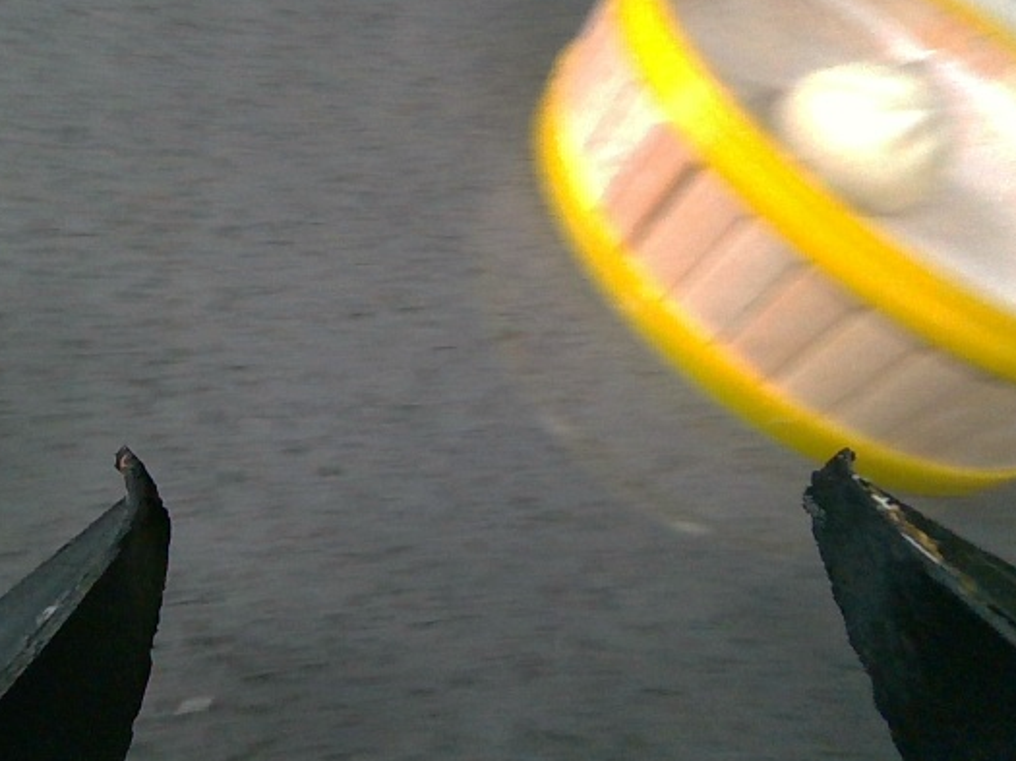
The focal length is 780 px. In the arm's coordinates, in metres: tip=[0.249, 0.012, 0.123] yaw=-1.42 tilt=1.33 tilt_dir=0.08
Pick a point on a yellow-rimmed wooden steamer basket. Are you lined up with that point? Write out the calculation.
Yellow-rimmed wooden steamer basket: pixel (856, 328)
Spot straight below the gripper: (352, 699)
Error right in the picture ≈ 0.112 m
Error up in the picture ≈ 0.082 m
Picture right, in the arm's axes = (cos(yaw), sin(yaw)) = (cos(-1.42), sin(-1.42)) = (0.150, -0.989)
Picture up, in the arm's axes = (-sin(yaw), cos(yaw)) = (0.989, 0.150)
Move = error right * picture right + error up * picture up = 0.112 * (0.150, -0.989) + 0.082 * (0.989, 0.150) = (0.098, -0.098) m
Goal = tip + move = (0.249, 0.012) + (0.098, -0.098) = (0.347, -0.086) m
Distance to move = sqrt(0.098^2 + (-0.098)^2) = 0.139 m
Lined up (within 0.02 m)? 0.139 >= 0.02, so no
